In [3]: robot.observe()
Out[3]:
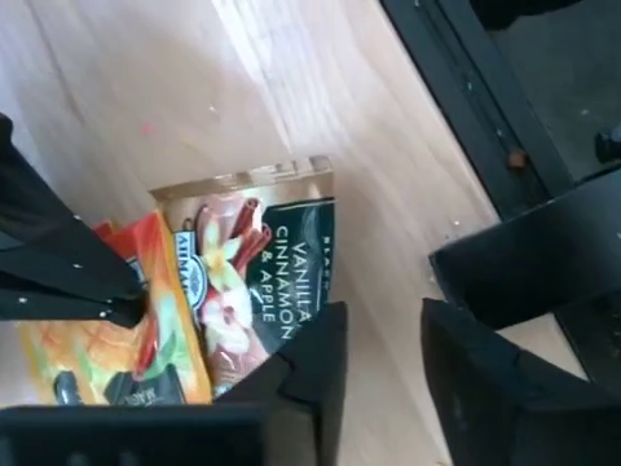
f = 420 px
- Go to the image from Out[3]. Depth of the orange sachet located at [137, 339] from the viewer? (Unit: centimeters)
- 15.2 centimetres
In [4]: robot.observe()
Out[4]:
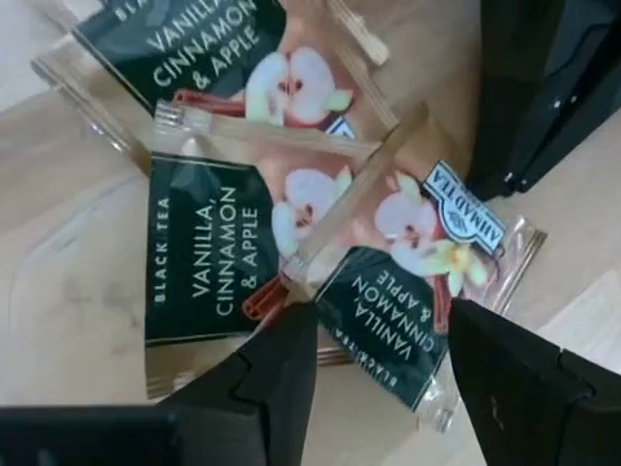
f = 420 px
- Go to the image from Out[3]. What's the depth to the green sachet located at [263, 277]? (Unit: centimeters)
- 12.7 centimetres
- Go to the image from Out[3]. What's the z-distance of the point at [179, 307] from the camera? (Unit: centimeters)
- 14.2 centimetres
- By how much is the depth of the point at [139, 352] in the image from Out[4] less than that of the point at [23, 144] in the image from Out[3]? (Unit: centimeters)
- 6.1 centimetres
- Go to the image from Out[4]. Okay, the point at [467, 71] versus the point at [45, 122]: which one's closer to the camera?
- the point at [45, 122]
